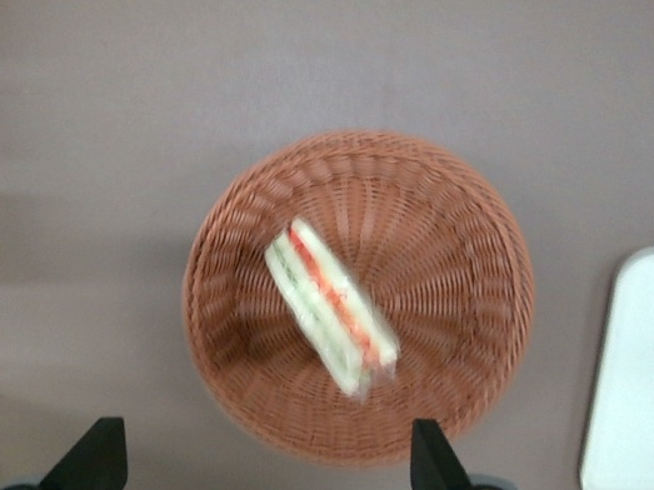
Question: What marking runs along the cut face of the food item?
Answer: A reddish-orange stripe of filling runs lengthwise between pale layers.

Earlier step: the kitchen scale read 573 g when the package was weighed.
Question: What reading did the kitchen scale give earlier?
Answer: 573 g

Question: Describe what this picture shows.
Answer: A wrapped sandwich lies in a round brown basket on a plain grey surface, with two dark gripper fingers at the bottom edge and part of a white object on the right.

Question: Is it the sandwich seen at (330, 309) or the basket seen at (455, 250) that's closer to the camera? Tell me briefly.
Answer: The sandwich, it seems.

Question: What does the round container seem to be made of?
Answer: It seems to be made of woven wicker or a similar wicker-like material.

